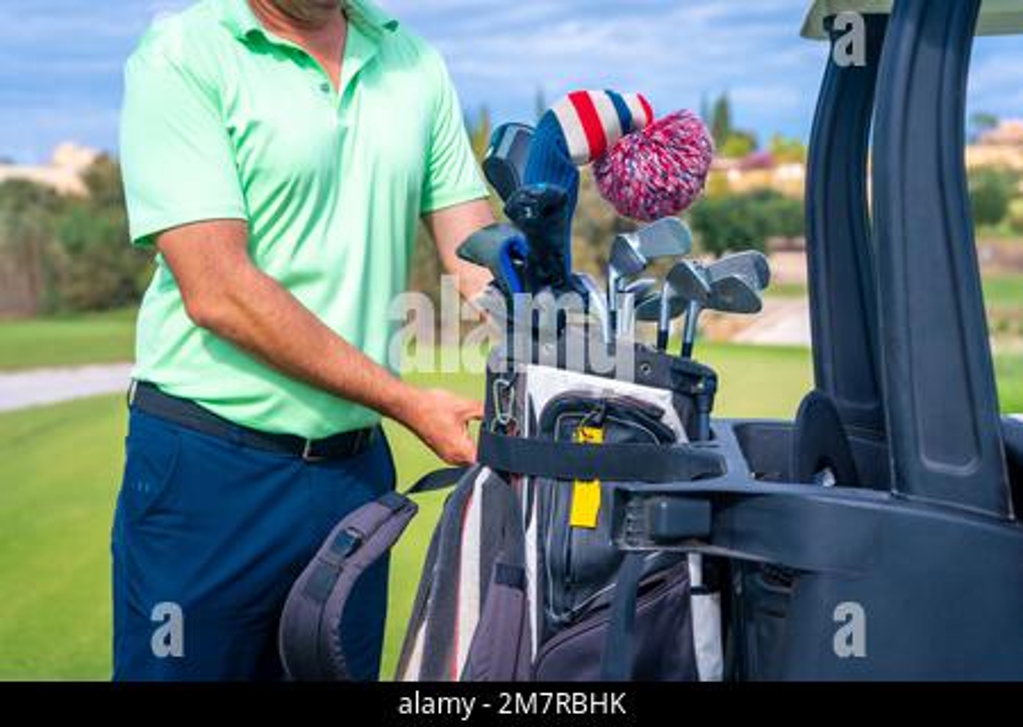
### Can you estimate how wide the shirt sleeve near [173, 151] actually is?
15.5 cm.

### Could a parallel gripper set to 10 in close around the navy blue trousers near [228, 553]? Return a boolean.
False

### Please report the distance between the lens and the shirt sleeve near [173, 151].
316.1 cm.

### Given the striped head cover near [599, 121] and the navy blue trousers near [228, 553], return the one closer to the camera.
The striped head cover.

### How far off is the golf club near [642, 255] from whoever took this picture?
270.2 cm.

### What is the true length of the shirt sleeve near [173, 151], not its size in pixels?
24.8 cm.

